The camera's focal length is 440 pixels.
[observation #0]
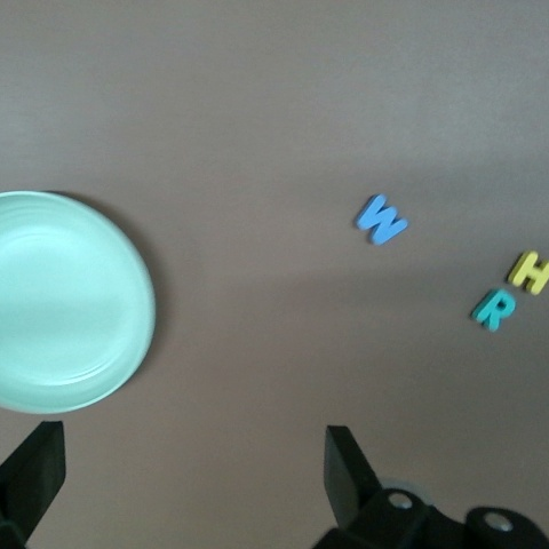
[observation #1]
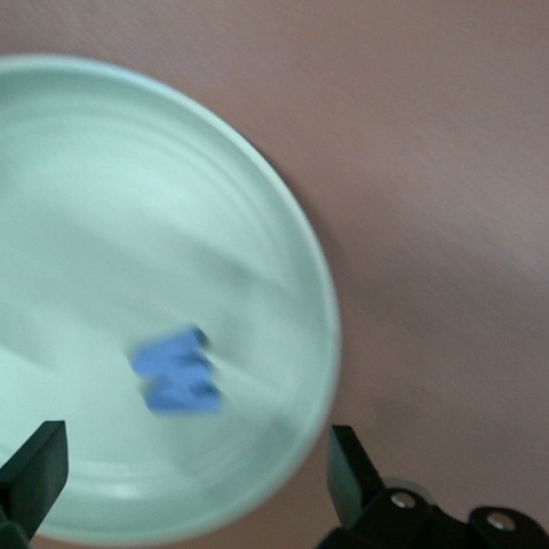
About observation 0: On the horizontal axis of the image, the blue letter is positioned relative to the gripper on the right.
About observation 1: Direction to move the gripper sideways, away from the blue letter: right.
